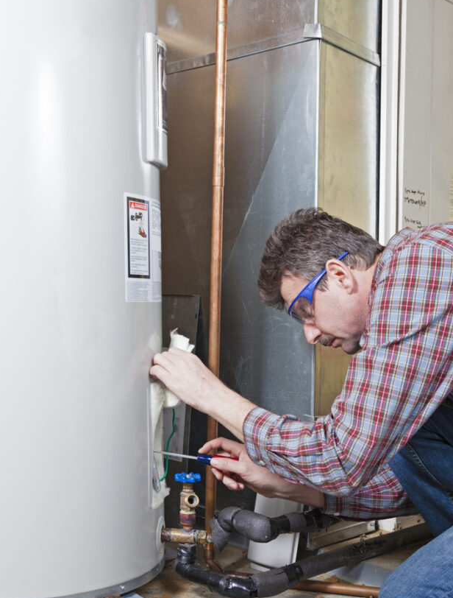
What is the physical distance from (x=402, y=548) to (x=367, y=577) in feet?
0.84

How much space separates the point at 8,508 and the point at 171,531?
0.43m

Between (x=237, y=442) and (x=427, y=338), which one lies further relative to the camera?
(x=237, y=442)

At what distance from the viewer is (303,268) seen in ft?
5.06

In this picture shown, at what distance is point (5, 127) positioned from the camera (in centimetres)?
147

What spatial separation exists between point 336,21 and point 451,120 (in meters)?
0.59

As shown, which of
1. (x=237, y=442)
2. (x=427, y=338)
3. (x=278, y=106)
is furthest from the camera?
(x=278, y=106)

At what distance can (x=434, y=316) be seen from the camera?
1.31 metres

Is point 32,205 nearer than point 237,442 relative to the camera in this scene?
Yes

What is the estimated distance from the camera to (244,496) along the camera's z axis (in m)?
2.19

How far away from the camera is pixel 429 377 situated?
133 cm

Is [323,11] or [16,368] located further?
[323,11]

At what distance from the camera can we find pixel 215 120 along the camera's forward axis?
6.48ft

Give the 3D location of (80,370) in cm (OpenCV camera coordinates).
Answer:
(-29, 14, 153)

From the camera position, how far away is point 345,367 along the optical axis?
213 cm

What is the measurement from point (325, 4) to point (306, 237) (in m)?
0.84

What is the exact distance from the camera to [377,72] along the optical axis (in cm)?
225

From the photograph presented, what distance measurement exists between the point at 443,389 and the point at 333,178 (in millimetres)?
878

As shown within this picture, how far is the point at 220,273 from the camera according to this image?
2.01 meters

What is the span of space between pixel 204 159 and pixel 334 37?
0.54m

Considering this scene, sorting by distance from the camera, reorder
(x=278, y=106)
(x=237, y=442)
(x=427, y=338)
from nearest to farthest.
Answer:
1. (x=427, y=338)
2. (x=237, y=442)
3. (x=278, y=106)

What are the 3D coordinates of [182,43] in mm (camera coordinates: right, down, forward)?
(-138, -807, 2404)

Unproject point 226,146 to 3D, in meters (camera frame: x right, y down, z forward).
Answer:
(0.00, -0.45, 2.25)
